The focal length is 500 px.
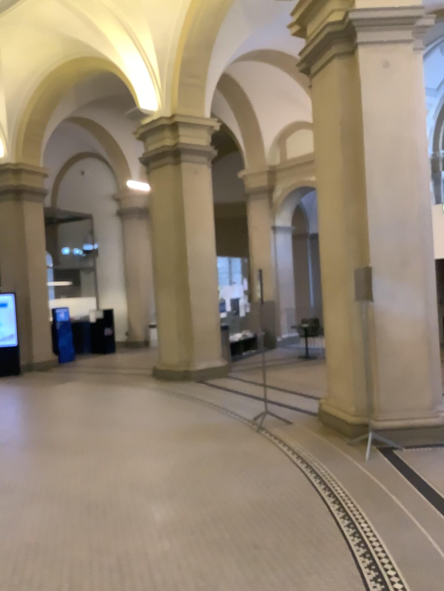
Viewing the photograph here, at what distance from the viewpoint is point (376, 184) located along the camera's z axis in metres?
4.99

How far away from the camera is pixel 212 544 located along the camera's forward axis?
3.09 metres

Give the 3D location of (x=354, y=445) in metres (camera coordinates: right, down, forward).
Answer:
(1.27, 1.50, 4.75)

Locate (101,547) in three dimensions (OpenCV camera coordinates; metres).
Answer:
(-0.75, 1.63, 3.14)

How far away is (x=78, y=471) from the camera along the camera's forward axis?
175 inches

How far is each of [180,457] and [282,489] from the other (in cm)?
118

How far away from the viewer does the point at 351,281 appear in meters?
4.89

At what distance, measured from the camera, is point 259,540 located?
10.2 feet

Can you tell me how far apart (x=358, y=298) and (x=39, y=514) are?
10.8ft

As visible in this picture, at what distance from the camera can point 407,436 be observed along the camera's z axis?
15.9ft

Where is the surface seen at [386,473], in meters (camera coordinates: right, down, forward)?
(1.35, 1.51, 4.06)

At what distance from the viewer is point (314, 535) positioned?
3133 mm

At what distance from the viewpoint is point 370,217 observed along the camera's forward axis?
4938 mm

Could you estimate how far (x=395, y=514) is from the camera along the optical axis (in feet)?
11.0
